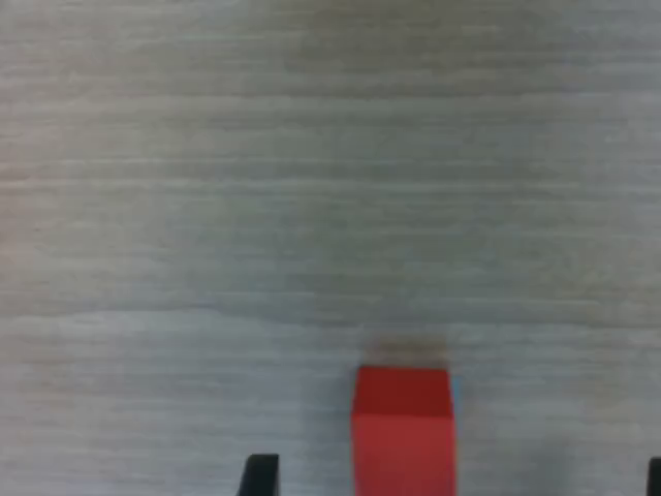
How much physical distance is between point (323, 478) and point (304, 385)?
0.031m

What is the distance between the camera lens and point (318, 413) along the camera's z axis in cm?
18.6

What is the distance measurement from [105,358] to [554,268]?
13.0cm

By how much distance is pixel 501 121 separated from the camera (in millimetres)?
154

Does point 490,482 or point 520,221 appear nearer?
point 520,221

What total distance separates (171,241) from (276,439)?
0.067 m

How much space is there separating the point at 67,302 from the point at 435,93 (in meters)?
0.120

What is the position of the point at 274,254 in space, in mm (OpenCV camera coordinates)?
(-15, 1, 173)

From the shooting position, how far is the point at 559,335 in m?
0.168

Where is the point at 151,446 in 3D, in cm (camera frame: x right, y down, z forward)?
(-5.5, 6.1, 19.8)

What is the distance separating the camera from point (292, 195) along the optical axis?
0.167m

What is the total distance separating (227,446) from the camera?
0.635ft

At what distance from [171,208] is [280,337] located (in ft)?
0.155

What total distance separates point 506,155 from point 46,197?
12.4 cm

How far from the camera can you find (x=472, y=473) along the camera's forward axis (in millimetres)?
184

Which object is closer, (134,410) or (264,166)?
(264,166)

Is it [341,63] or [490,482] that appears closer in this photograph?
[341,63]

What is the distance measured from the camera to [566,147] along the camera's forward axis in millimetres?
153

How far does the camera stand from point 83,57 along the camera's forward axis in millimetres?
164

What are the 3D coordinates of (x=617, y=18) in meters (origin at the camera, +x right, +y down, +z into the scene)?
(0.065, -0.052, 0.144)

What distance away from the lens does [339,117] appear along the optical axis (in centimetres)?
15.9
